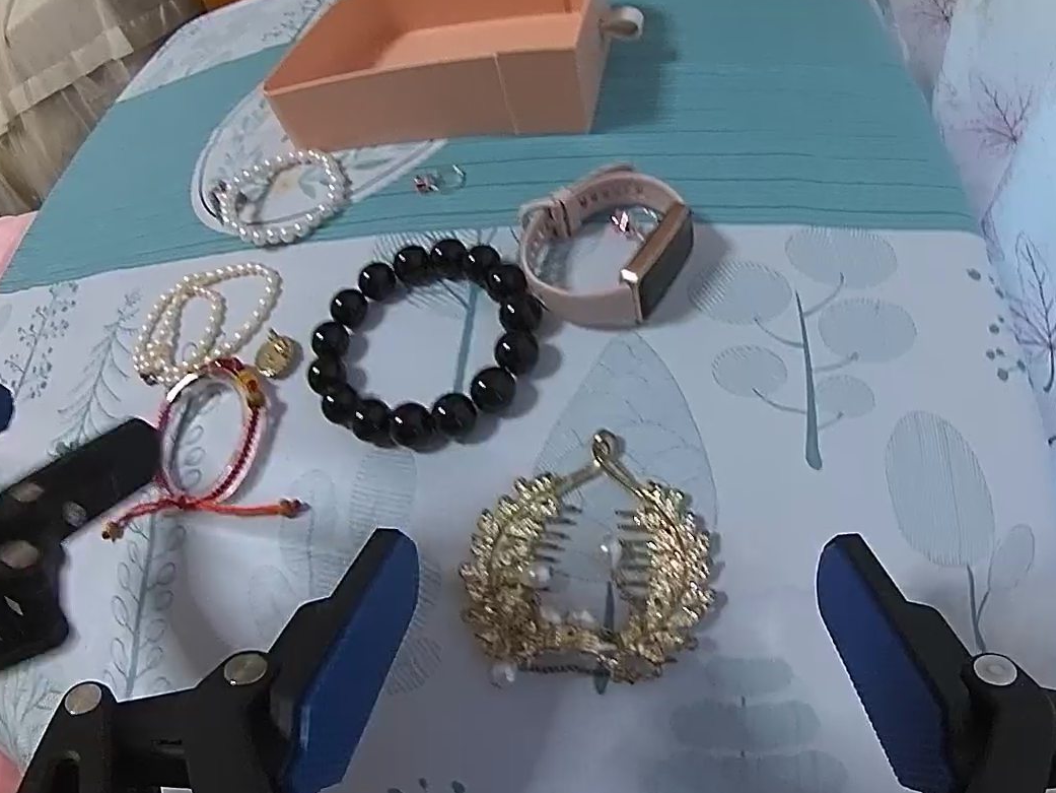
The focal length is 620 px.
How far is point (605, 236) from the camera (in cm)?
24.4
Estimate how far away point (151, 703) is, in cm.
6.2
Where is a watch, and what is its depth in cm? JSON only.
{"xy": [557, 216], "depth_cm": 23.5}
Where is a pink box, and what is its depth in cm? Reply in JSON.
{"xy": [449, 38], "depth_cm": 34.3}
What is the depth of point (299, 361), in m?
0.231
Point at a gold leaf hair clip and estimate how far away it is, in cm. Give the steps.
Location: (658, 555)
Edges: (477, 643), (694, 514)
Size in pixels = sqrt((694 - 477)^2 + (643 - 514)^2) = 252 px
Actual size: about 7.5 cm
Distance = focal length * actual size / size in pixels = 620 * 7.5 / 252 = 18.5 cm
